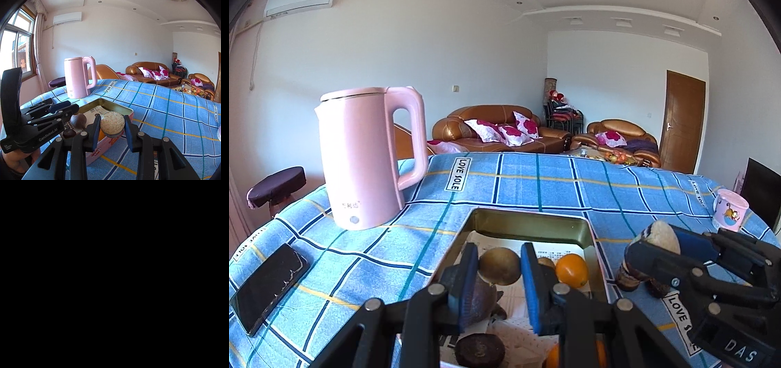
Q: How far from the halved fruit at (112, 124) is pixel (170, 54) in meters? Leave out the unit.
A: 4.57
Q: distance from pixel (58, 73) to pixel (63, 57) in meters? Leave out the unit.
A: 0.45
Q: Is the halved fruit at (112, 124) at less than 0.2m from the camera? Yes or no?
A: yes
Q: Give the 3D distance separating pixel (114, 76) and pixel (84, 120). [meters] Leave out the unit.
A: 1.04
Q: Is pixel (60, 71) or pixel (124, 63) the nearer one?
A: pixel (60, 71)
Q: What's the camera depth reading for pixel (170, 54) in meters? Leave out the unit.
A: 3.03
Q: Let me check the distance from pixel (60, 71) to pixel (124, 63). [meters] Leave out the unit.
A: 1.92
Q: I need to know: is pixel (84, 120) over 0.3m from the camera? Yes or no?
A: no
